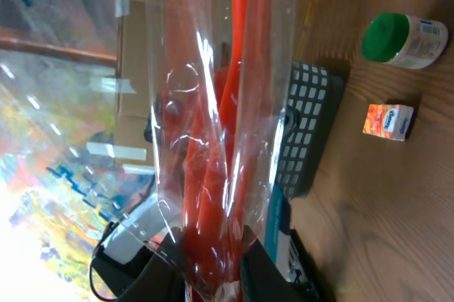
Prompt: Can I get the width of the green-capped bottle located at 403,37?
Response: approx. 67 mm

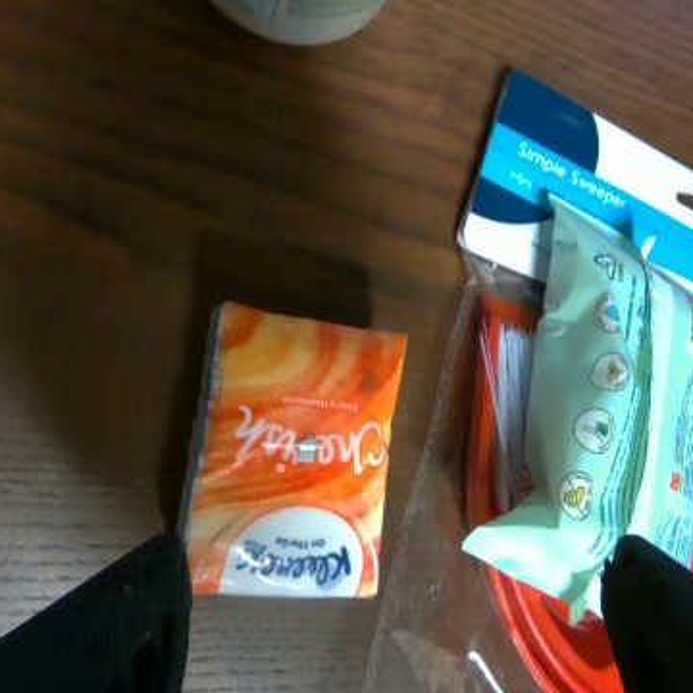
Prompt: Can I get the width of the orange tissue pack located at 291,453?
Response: approx. 51 mm

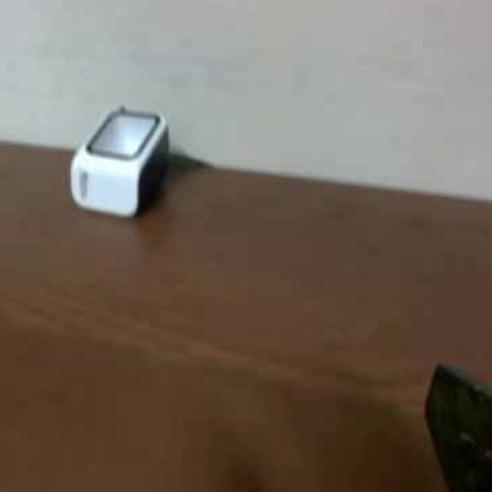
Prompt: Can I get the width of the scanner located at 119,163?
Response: approx. 120 mm

